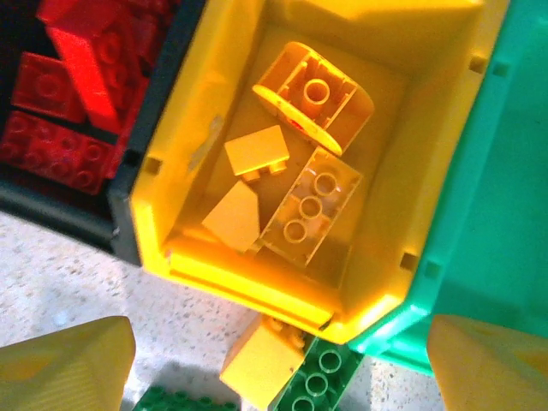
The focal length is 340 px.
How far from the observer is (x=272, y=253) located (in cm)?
19.7

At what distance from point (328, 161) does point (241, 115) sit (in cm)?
6.5

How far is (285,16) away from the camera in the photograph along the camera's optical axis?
0.650 ft

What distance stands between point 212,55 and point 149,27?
0.235 ft

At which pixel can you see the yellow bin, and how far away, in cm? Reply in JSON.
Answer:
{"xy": [257, 287], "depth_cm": 17.5}

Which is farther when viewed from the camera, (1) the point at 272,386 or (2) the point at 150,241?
(1) the point at 272,386

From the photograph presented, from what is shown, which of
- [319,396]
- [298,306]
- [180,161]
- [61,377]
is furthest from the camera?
[319,396]

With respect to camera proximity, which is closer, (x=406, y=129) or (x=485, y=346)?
(x=485, y=346)

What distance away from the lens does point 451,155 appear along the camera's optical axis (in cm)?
14.1

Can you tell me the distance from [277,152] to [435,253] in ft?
0.31

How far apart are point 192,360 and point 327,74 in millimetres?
193

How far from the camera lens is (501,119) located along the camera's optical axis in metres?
0.21

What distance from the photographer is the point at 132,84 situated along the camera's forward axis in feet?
0.62

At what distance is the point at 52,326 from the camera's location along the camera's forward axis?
0.718ft

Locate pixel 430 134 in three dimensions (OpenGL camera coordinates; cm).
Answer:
(7.0, 3.4, -15.1)

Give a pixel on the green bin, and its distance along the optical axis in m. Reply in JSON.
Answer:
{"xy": [505, 214], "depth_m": 0.214}

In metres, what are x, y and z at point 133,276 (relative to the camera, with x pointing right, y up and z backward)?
(-0.093, -0.044, -0.219)

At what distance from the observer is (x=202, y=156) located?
0.584 ft

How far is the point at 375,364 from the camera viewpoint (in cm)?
21.8
